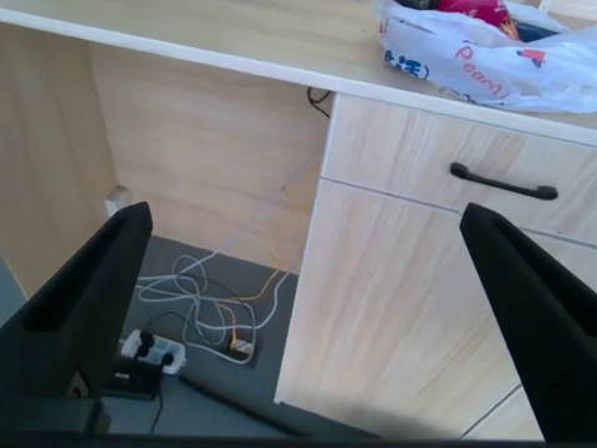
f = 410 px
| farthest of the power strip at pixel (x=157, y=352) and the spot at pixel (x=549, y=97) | power strip at pixel (x=157, y=352) |
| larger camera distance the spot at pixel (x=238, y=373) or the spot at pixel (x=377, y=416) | spot at pixel (x=238, y=373) |
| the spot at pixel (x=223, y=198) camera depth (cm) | 127.1 |
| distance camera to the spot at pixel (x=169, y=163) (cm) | 122.8 |
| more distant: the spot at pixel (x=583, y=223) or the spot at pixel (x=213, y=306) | spot at pixel (x=213, y=306) |
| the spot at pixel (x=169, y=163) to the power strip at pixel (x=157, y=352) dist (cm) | 56.2 |
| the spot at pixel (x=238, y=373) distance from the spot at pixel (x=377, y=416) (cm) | 40.6 |
